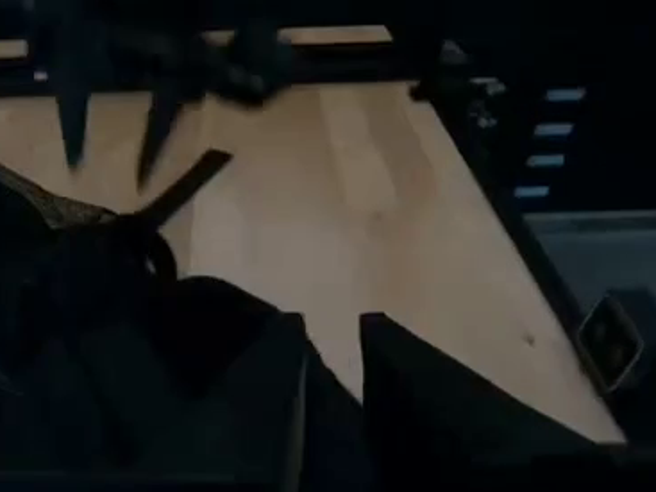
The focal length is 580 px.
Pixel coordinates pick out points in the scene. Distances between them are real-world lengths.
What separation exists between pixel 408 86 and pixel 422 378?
64.3cm

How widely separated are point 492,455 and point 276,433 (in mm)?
22

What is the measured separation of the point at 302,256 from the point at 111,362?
0.200 m

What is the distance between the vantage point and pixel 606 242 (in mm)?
1882

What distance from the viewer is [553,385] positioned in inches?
14.49

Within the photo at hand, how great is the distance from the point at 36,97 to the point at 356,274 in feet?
1.468

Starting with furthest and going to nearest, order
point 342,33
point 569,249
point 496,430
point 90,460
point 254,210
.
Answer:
1. point 569,249
2. point 342,33
3. point 254,210
4. point 90,460
5. point 496,430

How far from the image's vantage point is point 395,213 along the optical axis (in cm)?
49.2

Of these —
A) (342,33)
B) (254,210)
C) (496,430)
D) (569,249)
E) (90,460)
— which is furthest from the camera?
(569,249)

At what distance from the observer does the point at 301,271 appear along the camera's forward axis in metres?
0.434

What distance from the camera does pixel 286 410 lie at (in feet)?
0.225

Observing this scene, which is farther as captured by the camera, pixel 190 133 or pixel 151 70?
pixel 190 133

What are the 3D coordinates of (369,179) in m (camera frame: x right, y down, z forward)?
(0.036, -0.060, 0.532)

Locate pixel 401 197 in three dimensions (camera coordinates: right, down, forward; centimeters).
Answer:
(6.2, -4.2, 51.1)

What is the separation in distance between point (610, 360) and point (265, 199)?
0.284m

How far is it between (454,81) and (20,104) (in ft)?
1.649

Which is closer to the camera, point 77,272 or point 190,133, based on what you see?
point 77,272

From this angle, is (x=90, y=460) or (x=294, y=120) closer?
(x=90, y=460)

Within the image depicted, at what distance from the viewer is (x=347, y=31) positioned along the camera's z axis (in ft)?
2.392

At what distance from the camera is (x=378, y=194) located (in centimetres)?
51.4

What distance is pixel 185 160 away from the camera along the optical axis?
543 mm

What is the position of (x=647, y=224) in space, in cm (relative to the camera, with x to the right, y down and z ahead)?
(101.9, -7.0, 196.1)

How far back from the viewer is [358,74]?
679mm
